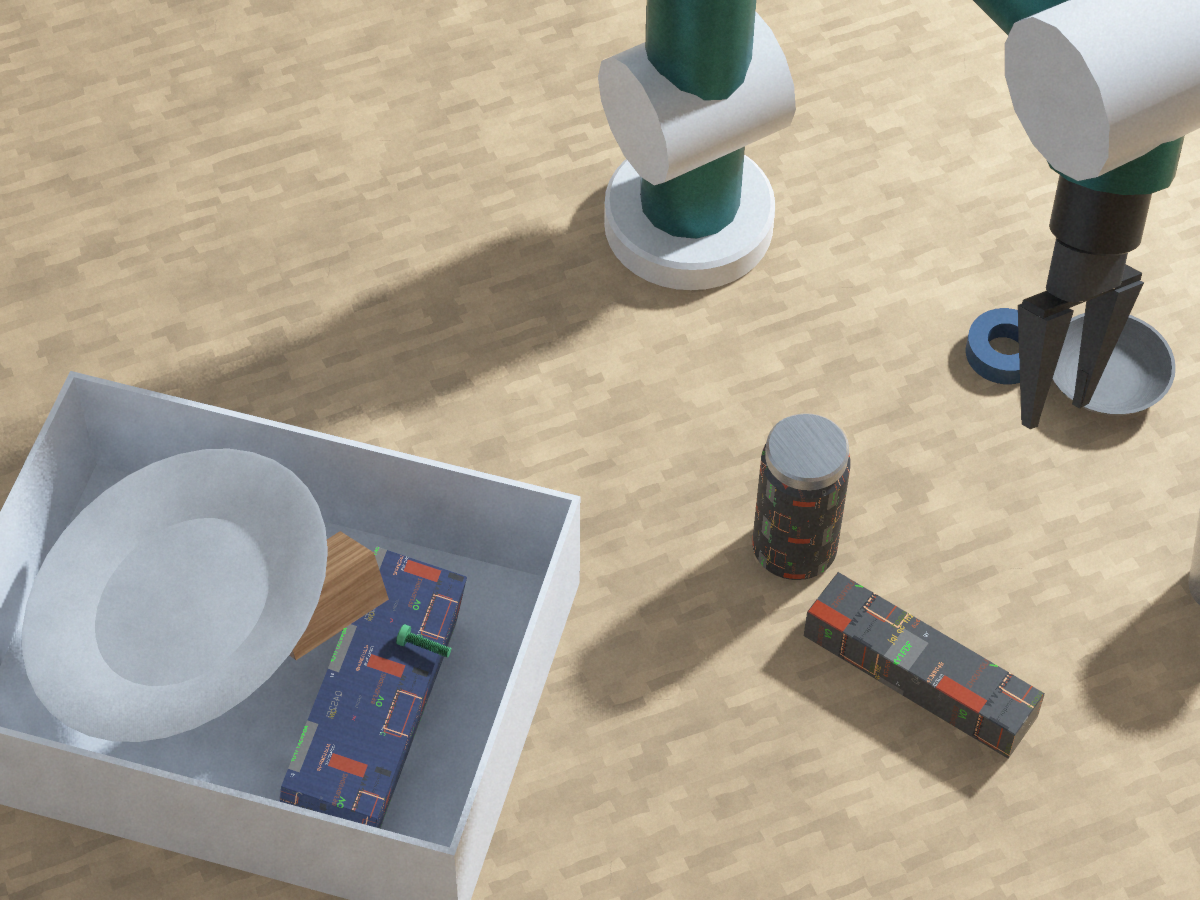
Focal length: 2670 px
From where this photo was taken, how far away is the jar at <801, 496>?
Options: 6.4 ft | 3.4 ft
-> 6.4 ft
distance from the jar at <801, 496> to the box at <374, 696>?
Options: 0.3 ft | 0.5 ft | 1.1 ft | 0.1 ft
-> 1.1 ft
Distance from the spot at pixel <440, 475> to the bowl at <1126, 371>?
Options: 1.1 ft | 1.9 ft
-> 1.9 ft
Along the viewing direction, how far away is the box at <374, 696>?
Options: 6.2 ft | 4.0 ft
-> 6.2 ft
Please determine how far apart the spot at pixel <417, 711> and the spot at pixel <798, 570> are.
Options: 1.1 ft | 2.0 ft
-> 1.1 ft
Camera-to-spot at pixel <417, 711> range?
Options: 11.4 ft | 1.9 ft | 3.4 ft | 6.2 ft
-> 6.2 ft
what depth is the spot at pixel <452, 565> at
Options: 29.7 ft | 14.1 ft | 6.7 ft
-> 6.7 ft
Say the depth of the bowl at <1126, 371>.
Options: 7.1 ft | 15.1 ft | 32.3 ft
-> 7.1 ft
